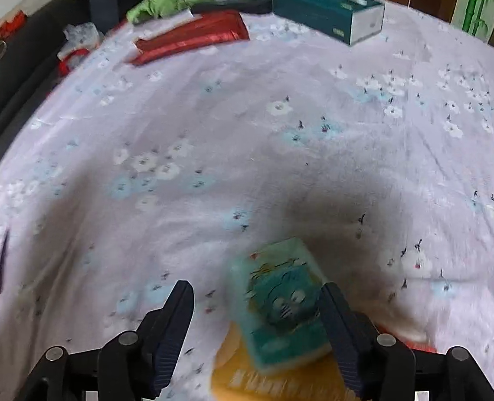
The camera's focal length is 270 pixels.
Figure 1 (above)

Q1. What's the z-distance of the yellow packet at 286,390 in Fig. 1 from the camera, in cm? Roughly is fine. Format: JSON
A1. {"result_cm": 11}

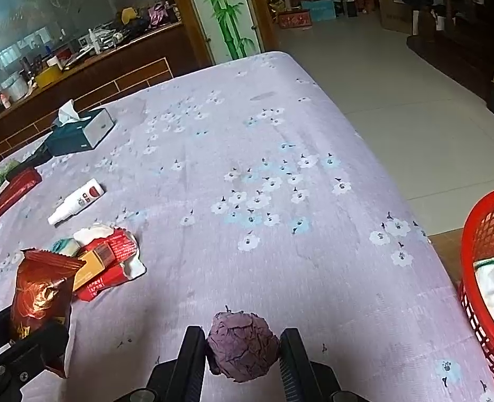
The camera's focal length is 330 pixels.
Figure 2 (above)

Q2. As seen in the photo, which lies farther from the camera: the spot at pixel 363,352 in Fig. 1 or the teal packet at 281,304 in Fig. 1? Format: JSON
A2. {"result": "teal packet at 281,304 in Fig. 1"}

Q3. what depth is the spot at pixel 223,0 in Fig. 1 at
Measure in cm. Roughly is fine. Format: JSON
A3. {"result_cm": 38}

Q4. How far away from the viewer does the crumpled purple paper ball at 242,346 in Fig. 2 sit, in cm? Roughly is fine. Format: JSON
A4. {"result_cm": 11}

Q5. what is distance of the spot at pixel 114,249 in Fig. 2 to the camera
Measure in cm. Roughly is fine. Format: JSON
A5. {"result_cm": 33}

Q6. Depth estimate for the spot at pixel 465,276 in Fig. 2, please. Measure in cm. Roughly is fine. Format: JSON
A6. {"result_cm": 21}

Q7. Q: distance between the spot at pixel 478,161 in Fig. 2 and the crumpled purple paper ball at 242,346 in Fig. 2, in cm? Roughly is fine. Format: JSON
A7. {"result_cm": 177}

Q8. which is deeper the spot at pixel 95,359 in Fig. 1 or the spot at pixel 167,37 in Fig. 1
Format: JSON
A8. {"result": "spot at pixel 167,37 in Fig. 1"}

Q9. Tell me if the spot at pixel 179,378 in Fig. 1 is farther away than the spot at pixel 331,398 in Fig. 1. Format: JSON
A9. {"result": true}

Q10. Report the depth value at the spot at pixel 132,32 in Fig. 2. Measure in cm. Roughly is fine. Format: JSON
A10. {"result_cm": 102}

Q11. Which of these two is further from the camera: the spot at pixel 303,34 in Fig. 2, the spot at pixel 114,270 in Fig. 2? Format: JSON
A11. {"result": "spot at pixel 303,34 in Fig. 2"}

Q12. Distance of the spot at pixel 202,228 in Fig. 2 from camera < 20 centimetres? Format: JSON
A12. {"result": false}

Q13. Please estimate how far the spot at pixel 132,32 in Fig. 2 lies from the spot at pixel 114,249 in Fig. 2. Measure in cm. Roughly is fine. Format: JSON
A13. {"result_cm": 100}

